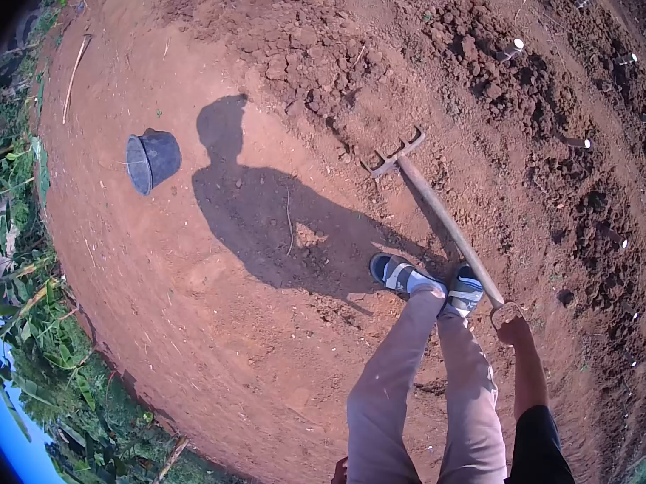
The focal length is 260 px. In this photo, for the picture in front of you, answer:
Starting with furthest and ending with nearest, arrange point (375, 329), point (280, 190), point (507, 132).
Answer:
point (375, 329) → point (280, 190) → point (507, 132)

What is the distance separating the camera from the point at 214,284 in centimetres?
133.0

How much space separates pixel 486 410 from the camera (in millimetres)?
305

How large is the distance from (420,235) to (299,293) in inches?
25.81

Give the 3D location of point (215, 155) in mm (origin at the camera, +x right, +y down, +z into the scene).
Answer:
(-401, -318, 867)

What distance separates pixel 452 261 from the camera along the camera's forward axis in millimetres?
716

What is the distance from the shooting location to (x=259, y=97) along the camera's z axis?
2.499ft

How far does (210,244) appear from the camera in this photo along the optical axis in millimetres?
1290

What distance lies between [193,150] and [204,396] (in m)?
2.421

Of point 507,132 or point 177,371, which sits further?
point 177,371

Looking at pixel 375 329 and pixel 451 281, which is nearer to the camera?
pixel 451 281

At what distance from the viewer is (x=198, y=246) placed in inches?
50.81

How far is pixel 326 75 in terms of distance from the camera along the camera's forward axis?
64.7 cm

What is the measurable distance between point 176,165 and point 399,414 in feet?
4.552

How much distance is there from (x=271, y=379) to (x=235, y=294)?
543mm

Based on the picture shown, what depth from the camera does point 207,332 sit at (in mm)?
1425

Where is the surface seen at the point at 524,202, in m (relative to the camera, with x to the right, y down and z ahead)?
(0.619, -0.127, 0.623)

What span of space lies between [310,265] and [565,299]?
977 millimetres

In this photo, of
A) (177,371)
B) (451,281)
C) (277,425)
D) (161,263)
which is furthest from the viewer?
(177,371)

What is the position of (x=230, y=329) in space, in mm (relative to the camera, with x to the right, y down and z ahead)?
(-522, 480, 1336)

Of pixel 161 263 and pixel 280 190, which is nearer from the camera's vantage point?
pixel 280 190

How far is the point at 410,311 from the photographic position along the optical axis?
25.84 inches

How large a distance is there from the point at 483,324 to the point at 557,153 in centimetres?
63.8
